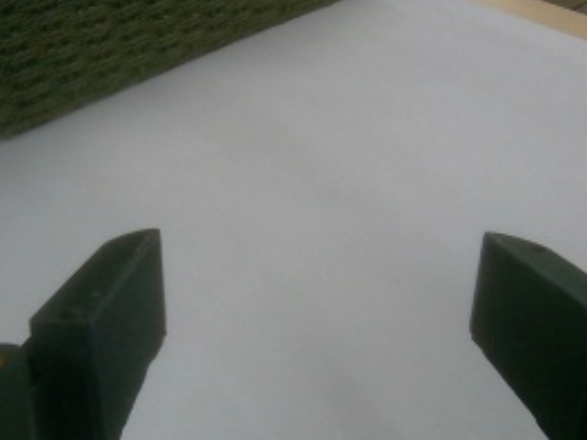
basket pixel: [138, 27]
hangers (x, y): Hangers not found
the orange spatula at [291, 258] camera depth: No orange spatula in view
